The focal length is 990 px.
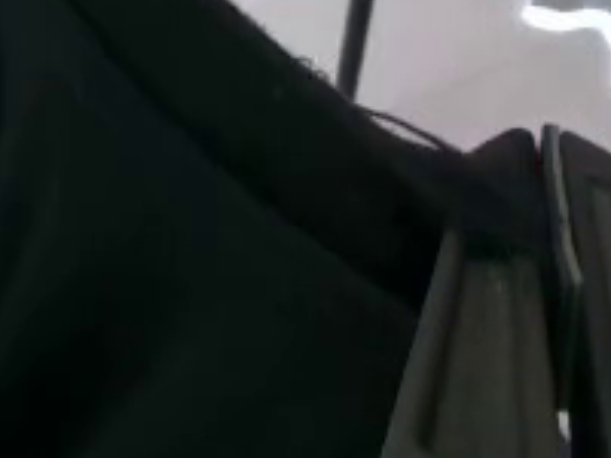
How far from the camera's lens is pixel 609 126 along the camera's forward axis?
1.463 meters

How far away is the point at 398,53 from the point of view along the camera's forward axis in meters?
1.521

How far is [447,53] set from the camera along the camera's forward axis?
153.2 centimetres

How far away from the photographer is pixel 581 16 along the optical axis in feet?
5.265

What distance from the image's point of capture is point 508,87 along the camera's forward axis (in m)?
1.498
